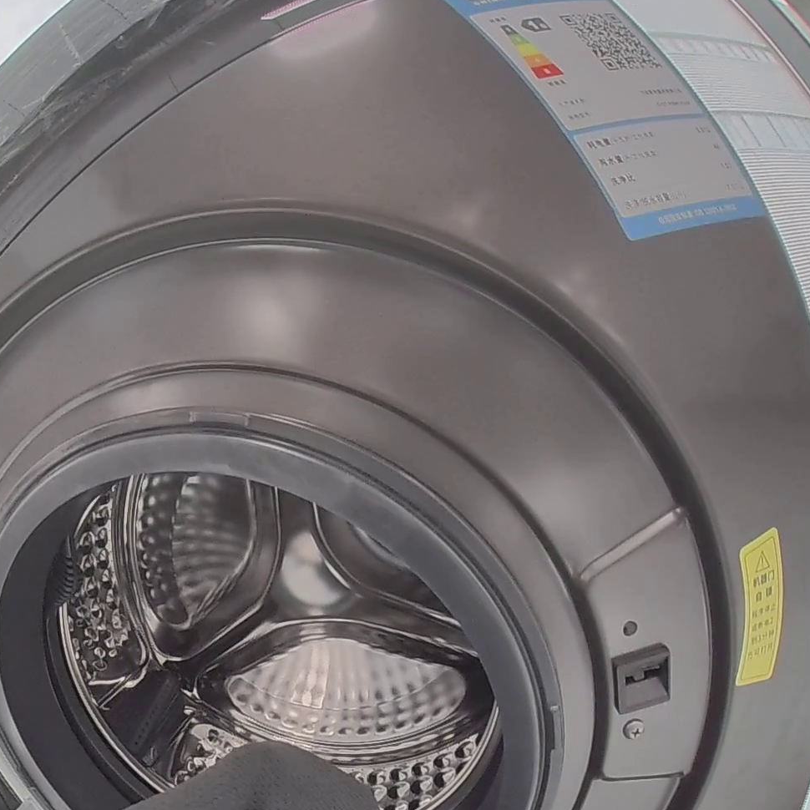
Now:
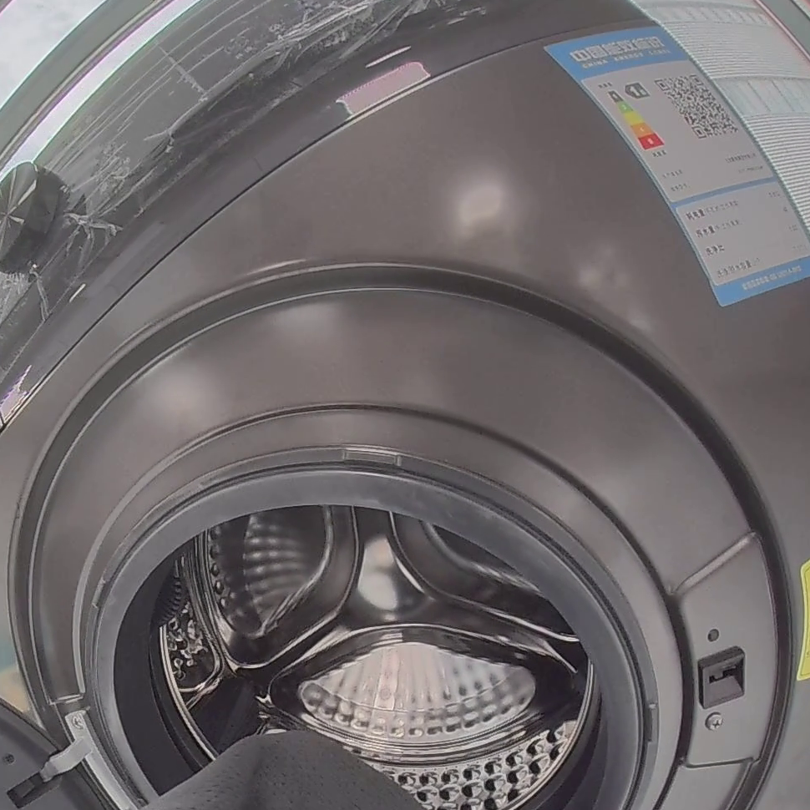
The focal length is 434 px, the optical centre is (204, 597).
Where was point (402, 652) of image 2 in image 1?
[332, 649]
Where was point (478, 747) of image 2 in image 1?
[407, 748]
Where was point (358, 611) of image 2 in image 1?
[283, 604]
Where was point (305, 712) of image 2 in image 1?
[233, 708]
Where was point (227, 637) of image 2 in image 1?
[154, 628]
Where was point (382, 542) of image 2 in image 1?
[306, 534]
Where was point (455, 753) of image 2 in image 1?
[384, 754]
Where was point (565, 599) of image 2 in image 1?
[443, 579]
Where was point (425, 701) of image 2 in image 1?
[356, 700]
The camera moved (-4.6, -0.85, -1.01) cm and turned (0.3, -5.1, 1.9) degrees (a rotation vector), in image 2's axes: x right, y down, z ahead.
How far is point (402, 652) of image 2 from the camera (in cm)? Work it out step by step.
Same point in image 1: (332, 649)
Lens distortion: too large to triangulate
Depth ≈ 47.4 cm
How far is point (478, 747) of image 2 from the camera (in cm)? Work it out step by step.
Same point in image 1: (407, 748)
Lens distortion: too large to triangulate
Depth ≈ 43.8 cm
